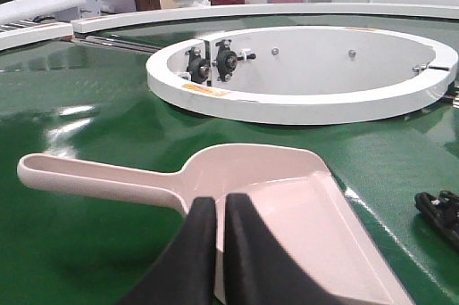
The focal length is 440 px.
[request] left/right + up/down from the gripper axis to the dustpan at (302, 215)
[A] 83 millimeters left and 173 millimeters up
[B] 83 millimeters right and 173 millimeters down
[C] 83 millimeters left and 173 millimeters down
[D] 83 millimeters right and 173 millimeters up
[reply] [B] 83 millimeters right and 173 millimeters down
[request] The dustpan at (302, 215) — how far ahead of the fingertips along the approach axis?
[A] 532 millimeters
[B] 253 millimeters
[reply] [B] 253 millimeters
